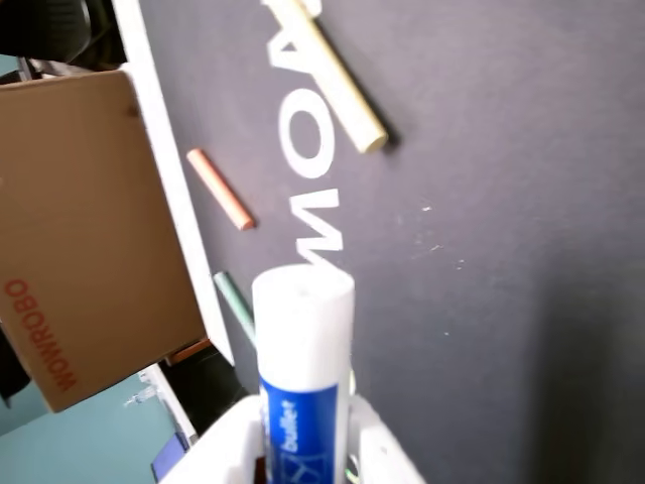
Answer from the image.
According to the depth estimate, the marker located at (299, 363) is 3.1 inches from the camera.
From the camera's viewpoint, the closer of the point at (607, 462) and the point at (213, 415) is the point at (607, 462).
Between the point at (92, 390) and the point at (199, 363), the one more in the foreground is the point at (92, 390).
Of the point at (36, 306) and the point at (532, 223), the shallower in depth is the point at (532, 223).
